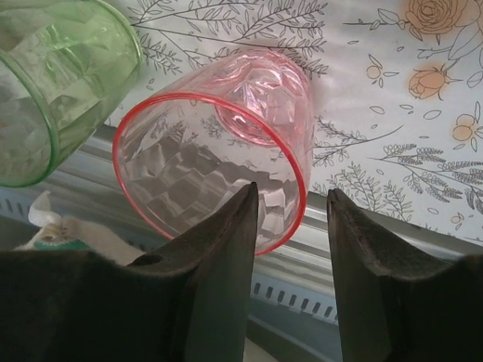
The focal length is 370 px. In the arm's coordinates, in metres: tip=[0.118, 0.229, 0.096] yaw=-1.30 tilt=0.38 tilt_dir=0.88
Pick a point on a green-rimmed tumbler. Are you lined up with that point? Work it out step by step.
Green-rimmed tumbler: at (70, 52)
Where the gripper would land: (326, 106)
Offset right in the picture ≈ -0.109 m
Offset up in the picture ≈ 0.045 m
Picture right, in the arm's axes = (cos(yaw), sin(yaw)) = (cos(-1.30), sin(-1.30)) = (0.267, -0.964)
Picture up, in the arm's axes = (-sin(yaw), cos(yaw)) = (0.964, 0.267)
Move = offset right × picture right + offset up × picture up = -0.109 × (0.267, -0.964) + 0.045 × (0.964, 0.267) = (0.014, 0.117) m
Goal = tip + move = (0.118, 0.229) + (0.014, 0.117) = (0.132, 0.346) m
Length of the move = √(0.014² + 0.117²) = 0.118 m
Lined up (within 0.02 m)? 0.118 ≥ 0.02, so no
